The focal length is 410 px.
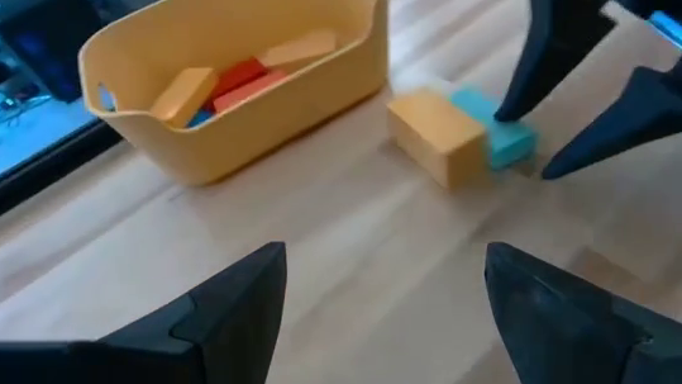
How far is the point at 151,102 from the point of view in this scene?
32.5cm

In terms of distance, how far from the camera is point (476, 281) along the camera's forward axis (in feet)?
0.636

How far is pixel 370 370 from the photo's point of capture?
18.0cm

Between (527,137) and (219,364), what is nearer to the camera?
(219,364)

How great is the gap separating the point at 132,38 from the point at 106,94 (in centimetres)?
5.6

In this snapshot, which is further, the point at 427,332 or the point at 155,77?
the point at 155,77

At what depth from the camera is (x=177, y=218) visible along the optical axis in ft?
0.900

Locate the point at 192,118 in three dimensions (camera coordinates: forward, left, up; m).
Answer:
(0.314, 0.112, 0.056)

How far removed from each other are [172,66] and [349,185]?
19.4 centimetres

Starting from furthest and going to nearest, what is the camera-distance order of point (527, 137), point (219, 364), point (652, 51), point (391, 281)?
point (652, 51), point (527, 137), point (391, 281), point (219, 364)

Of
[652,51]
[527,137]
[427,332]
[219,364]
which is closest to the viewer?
[219,364]

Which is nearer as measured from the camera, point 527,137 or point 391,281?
point 391,281

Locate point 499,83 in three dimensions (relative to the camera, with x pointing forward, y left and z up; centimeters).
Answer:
(28.3, -11.1, 7.6)

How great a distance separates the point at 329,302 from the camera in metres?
0.206

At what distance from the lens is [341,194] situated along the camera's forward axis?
252 millimetres

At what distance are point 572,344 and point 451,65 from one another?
27.3cm

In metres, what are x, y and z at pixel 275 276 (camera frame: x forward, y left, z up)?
(0.094, 0.015, -0.019)

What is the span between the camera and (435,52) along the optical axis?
0.326 m

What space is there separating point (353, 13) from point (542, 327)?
29.6 cm

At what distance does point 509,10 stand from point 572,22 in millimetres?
165

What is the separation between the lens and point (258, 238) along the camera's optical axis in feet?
0.805

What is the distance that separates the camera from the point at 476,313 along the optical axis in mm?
184

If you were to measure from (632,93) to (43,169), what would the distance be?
39.8 centimetres
